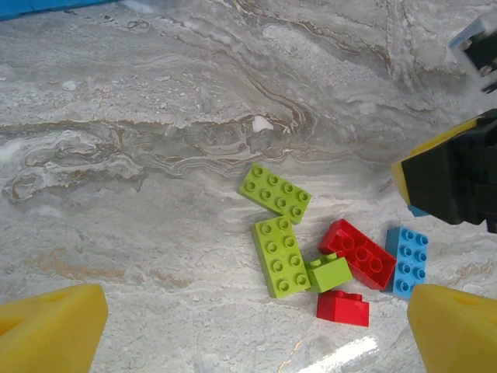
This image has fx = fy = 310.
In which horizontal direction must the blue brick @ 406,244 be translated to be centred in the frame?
left
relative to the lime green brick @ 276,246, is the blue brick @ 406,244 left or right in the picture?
right
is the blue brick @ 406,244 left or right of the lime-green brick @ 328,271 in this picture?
right
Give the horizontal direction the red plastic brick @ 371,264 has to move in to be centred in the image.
left
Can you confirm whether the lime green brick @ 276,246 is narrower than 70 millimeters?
Yes.
